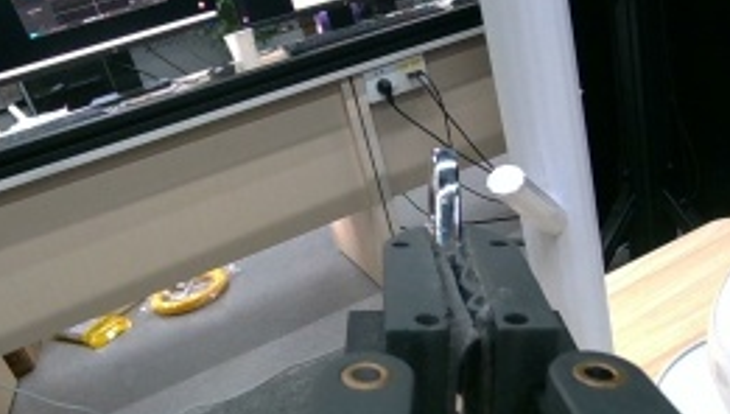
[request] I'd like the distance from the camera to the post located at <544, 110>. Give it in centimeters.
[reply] approx. 14.9 centimeters
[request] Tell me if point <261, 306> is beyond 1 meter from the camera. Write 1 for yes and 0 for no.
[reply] 1
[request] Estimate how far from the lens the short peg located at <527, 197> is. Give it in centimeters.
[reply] approx. 9.9 centimeters
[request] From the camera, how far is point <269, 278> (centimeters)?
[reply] approx. 239.7 centimeters
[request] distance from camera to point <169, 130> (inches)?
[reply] approx. 43.8 inches
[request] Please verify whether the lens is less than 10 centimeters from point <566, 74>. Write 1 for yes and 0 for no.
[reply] 0
